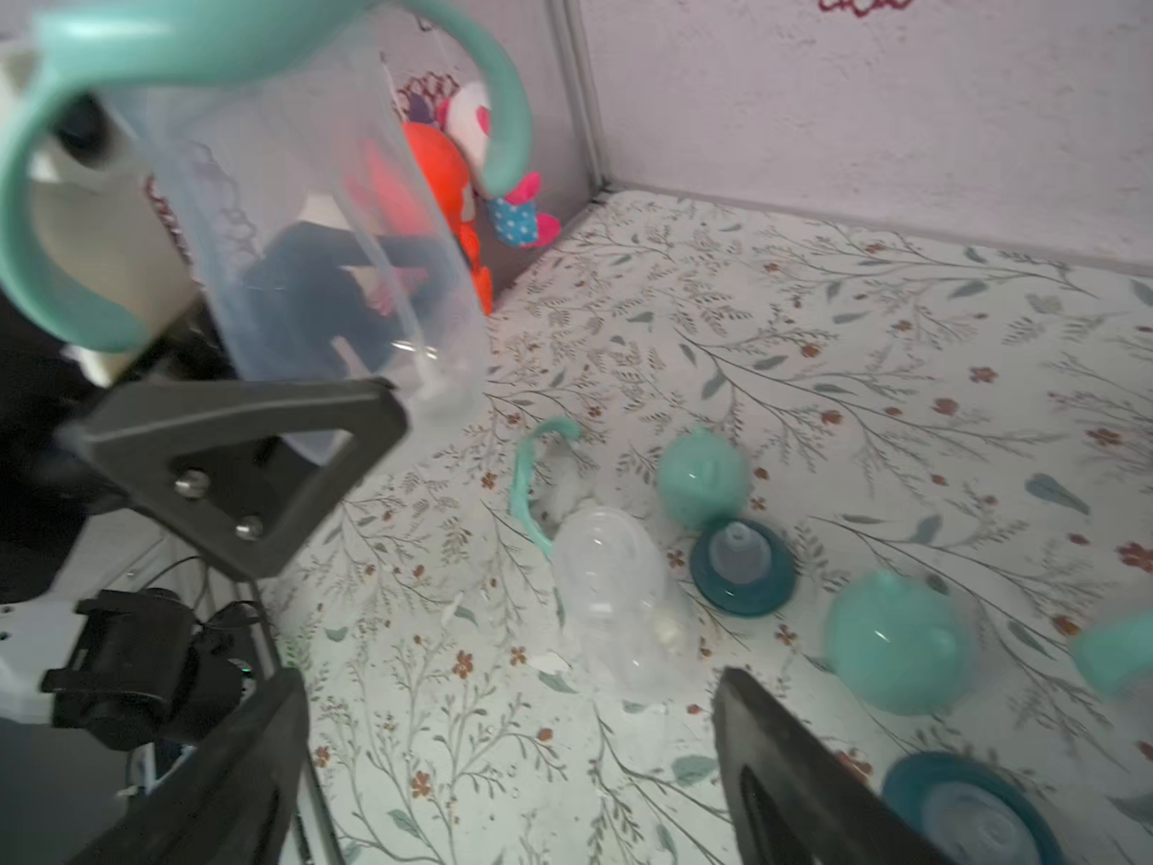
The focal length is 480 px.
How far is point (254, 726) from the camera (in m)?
0.08
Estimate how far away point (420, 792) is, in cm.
34.1
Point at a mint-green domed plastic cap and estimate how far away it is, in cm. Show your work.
Location: (701, 473)
Opposite edges: (659, 495), (746, 460)
Apparent size = sqrt((746 - 659)**2 + (495 - 460)**2) = 94 px
Real size ~ 6.8 cm
Depth = focal length * real size / apparent size = 480 * 6.8 / 94 = 34.7 cm
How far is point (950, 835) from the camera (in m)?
0.23
